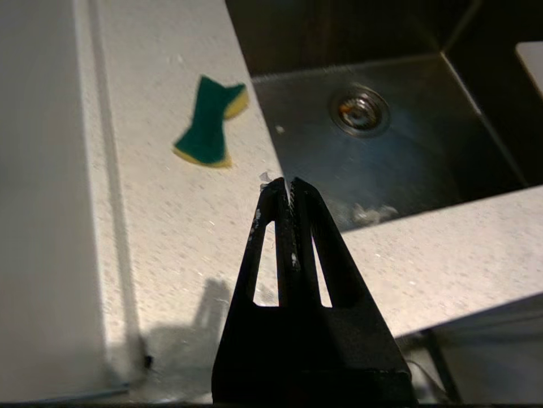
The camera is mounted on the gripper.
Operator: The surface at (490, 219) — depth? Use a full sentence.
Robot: The estimated depth of the surface at (490, 219) from the camera is 35.9 cm.
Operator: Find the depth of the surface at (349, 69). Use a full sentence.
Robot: In this image, the depth of the surface at (349, 69) is roughly 73.4 cm.
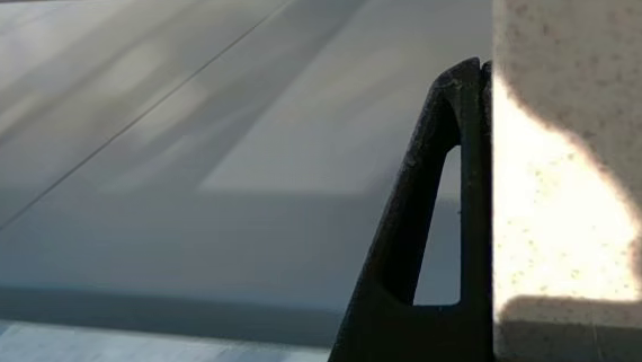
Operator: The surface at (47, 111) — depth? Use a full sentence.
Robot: The estimated depth of the surface at (47, 111) from the camera is 44.6 cm.
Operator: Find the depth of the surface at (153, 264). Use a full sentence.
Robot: In this image, the depth of the surface at (153, 264) is roughly 29.0 cm.
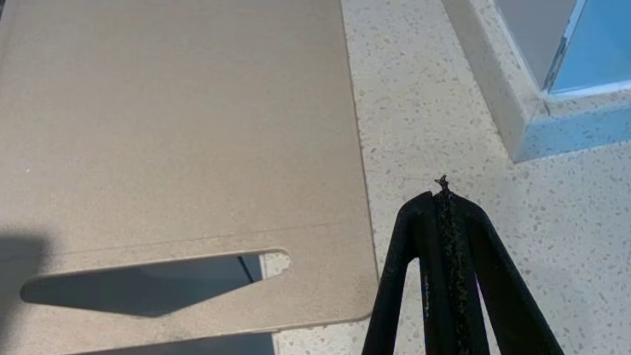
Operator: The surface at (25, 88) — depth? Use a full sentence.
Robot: The estimated depth of the surface at (25, 88) from the camera is 42.7 cm.
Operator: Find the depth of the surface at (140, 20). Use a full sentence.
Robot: In this image, the depth of the surface at (140, 20) is roughly 45.5 cm.
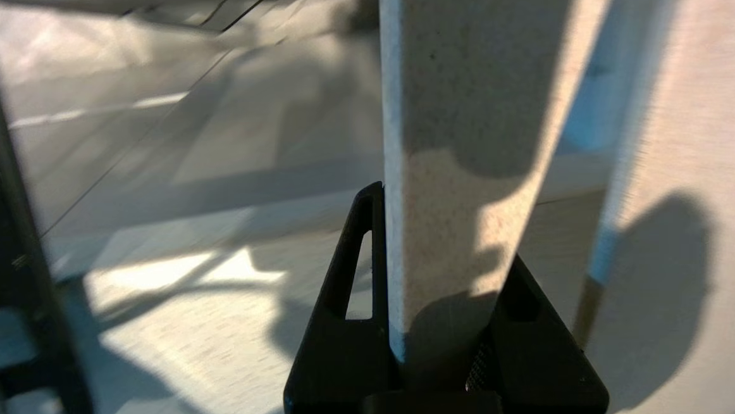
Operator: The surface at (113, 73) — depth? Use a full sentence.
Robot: The estimated depth of the surface at (113, 73) from the camera is 84.8 cm.
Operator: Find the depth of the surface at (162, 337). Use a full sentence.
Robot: In this image, the depth of the surface at (162, 337) is roughly 23.5 cm.
